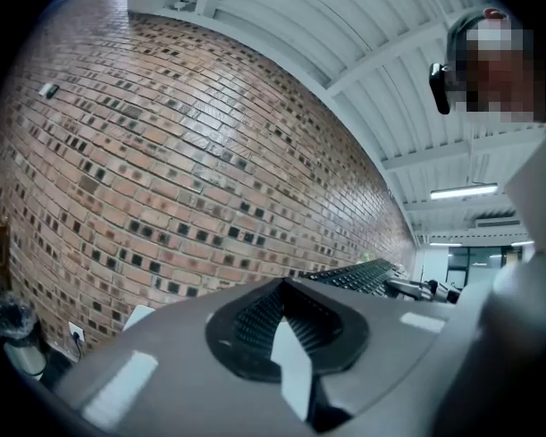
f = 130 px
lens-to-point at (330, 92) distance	101.1 cm
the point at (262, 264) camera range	64.3 cm
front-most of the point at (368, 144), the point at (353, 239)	the point at (353, 239)
